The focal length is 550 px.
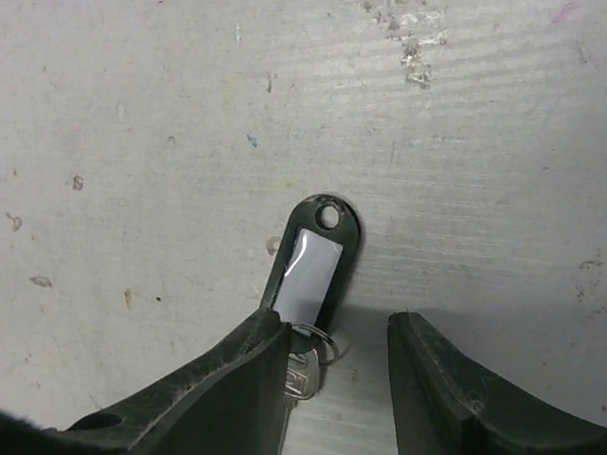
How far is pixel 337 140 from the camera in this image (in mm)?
148

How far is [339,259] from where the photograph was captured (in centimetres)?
15.2

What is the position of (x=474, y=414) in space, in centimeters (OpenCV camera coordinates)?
(2.3, 2.5, 7.1)

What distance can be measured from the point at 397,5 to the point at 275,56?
0.04 meters

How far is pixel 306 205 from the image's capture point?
0.15m

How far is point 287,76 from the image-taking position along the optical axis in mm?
151

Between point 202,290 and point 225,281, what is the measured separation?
0.033 feet

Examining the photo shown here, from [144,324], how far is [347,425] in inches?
3.09

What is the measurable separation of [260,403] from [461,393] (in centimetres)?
4.5

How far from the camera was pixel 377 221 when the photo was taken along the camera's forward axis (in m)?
0.15

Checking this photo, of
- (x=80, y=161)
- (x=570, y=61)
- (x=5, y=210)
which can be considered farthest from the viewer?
(x=5, y=210)

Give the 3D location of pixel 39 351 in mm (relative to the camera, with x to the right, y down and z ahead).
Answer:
(-103, 49, 219)

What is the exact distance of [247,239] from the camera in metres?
0.17

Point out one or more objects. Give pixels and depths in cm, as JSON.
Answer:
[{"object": "dark key", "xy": [316, 259], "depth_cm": 15.4}]

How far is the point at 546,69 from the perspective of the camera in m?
0.12

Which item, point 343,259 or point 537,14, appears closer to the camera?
point 537,14

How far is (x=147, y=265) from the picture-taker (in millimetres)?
186

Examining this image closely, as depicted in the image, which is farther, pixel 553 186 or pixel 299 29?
pixel 299 29
